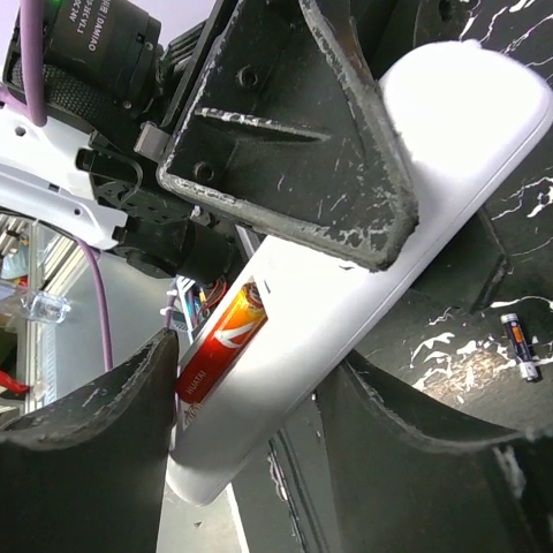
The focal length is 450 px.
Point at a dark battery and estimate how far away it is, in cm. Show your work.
Pixel: (509, 322)
Endpoints: (507, 314), (533, 381)
Apparent size = sqrt((533 - 507)**2 + (381 - 314)**2) = 72 px
Actual size ~ 4.4 cm
Distance from the camera = focal length * actual size / apparent size = 450 * 4.4 / 72 = 27.5 cm
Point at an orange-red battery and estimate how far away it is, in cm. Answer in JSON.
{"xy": [243, 317], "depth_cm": 12.3}
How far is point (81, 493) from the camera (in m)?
0.06
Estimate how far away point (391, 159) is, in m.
0.08
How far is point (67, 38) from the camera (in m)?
0.18
